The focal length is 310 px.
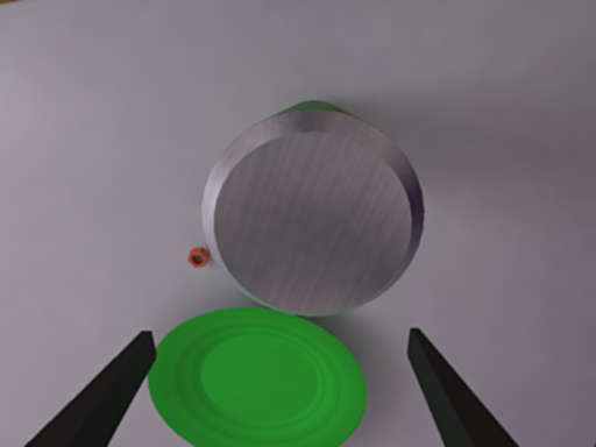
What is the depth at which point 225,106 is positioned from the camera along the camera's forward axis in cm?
18.9

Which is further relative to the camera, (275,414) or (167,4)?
(275,414)

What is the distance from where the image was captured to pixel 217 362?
10.38 inches

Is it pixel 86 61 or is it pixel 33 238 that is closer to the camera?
pixel 86 61

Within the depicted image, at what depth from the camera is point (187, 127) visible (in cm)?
19.5

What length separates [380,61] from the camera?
17.5cm

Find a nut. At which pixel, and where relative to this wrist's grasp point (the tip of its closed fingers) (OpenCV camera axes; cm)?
(196,260), offset (-6.8, -1.5, 11.6)

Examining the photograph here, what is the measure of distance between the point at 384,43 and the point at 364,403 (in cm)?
25.8

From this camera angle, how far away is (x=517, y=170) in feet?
0.64

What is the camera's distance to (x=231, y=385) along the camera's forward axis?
27.3 centimetres

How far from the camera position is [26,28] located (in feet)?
0.58

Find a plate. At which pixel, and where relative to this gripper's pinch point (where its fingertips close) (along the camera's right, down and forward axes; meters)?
[256, 382], offset (-0.030, 0.095, 0.158)

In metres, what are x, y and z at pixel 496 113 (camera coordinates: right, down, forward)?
(0.116, -0.064, 0.182)

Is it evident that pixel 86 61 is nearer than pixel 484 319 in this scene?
Yes

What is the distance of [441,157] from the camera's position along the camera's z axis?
0.635 feet

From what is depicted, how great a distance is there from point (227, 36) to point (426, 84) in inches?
4.56

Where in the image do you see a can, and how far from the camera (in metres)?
(313, 211), 0.069 metres

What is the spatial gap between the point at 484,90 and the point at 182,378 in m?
0.30

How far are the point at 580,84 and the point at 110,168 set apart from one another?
288 mm

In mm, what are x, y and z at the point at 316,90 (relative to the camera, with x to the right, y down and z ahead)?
(11, -78, 183)
